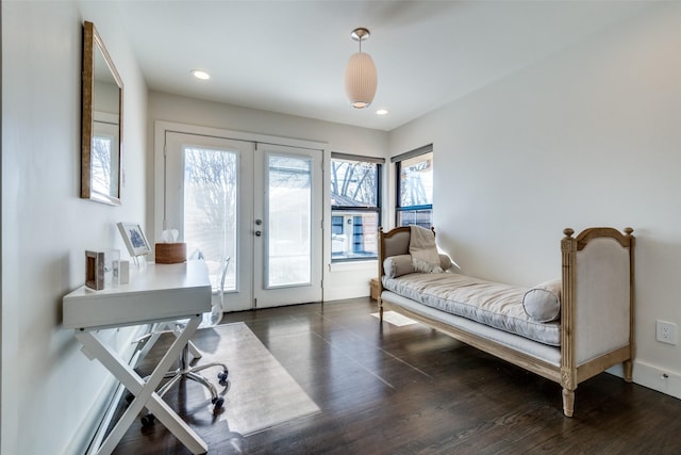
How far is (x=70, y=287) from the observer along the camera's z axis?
1.30 m

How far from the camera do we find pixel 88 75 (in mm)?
1428

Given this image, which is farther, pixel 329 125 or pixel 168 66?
pixel 329 125

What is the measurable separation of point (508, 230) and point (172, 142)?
3.48 metres

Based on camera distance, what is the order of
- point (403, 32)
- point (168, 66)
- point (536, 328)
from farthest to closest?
point (168, 66)
point (403, 32)
point (536, 328)

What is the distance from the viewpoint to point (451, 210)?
3.53 m

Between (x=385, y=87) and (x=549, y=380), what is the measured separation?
279 cm

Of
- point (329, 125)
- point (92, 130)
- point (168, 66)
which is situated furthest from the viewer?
point (329, 125)

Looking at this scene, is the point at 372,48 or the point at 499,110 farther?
the point at 499,110

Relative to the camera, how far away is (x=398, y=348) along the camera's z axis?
2.58m

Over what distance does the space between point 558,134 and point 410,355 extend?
6.88 feet

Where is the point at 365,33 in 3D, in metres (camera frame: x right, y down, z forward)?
(0.18, -1.38, 2.23)

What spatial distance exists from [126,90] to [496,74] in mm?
3039

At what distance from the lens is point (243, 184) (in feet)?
12.0

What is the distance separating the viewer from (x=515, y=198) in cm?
283

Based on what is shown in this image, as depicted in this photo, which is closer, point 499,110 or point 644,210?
point 644,210

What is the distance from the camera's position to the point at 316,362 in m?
2.32

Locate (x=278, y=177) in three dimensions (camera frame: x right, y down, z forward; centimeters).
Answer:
(-77, -62, 387)

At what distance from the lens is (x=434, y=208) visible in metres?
3.78

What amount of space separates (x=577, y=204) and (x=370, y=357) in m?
1.95

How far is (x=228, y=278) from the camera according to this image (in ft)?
11.7

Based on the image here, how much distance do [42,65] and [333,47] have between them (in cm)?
189

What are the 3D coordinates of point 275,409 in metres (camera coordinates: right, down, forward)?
(-0.36, 1.00, 1.73)
